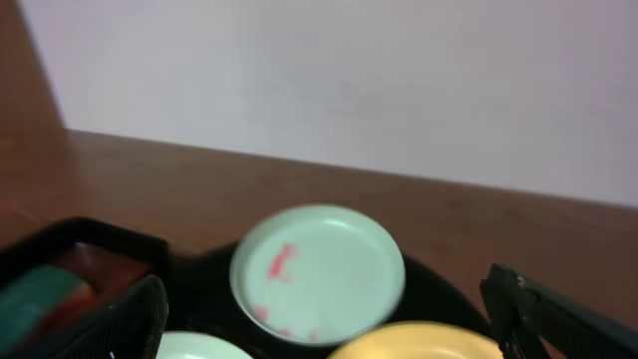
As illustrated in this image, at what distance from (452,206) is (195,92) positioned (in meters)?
0.568

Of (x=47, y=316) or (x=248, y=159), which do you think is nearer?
(x=47, y=316)

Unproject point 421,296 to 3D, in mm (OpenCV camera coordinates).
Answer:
(112, 126, 343)

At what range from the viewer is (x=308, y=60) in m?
0.594

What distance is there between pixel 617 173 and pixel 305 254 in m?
0.525

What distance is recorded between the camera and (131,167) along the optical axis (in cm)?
67.5

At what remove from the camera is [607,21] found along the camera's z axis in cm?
45.0

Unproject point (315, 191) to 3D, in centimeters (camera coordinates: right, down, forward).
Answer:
(-0.1, 2.5, 58.1)

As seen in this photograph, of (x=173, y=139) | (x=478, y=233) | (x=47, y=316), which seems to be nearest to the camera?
(x=47, y=316)

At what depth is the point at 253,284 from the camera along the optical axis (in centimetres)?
35.8

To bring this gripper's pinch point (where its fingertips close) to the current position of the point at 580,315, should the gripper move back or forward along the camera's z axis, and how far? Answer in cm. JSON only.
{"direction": "back", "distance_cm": 3.1}

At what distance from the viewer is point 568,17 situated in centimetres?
46.1

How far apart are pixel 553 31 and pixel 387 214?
0.366 metres

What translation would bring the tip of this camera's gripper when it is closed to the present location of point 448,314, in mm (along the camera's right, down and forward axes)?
(132, 102, 227)

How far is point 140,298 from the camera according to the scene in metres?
0.083

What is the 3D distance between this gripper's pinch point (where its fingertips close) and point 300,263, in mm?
296

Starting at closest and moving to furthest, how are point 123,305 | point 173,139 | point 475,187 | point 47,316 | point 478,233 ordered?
point 123,305 < point 47,316 < point 478,233 < point 475,187 < point 173,139

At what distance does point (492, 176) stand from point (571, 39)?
0.237 metres

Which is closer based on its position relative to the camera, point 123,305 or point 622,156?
point 123,305

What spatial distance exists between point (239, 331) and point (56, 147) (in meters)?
0.767

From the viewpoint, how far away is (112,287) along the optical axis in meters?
0.367

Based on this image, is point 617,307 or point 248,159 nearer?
point 617,307

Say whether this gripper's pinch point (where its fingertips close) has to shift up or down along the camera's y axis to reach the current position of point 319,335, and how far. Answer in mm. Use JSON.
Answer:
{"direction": "down", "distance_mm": 115}

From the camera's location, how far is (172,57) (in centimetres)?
68.5

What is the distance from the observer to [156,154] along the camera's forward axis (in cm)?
73.7

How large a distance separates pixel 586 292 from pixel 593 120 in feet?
0.944

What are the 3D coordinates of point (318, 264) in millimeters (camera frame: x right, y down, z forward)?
(3, 102, 382)
